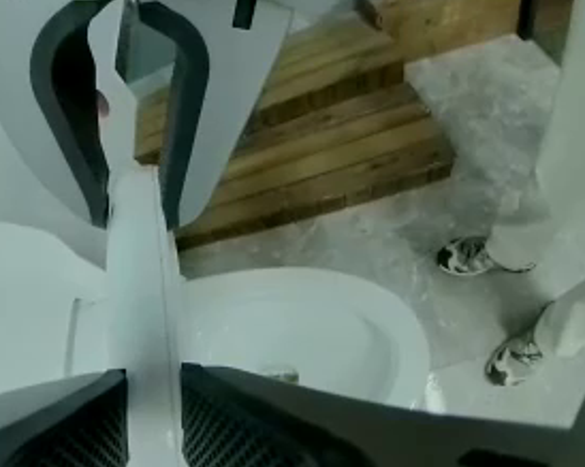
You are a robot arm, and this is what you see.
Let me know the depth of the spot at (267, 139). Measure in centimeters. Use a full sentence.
The range from the camera to the spot at (267, 139) is 110.4 cm.
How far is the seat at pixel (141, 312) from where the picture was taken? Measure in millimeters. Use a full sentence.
The seat at pixel (141, 312) appears at a camera distance of 111 mm.
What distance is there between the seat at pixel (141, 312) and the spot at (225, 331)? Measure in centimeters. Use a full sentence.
The spot at (225, 331) lies at a distance from the seat at pixel (141, 312) of about 58.0 cm.
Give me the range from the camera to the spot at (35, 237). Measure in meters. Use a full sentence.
Relative to the camera, the spot at (35, 237) sits at a depth of 0.355 m.
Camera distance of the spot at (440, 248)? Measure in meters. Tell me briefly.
The spot at (440, 248) sits 0.976 m from the camera.
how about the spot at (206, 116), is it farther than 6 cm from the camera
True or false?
true
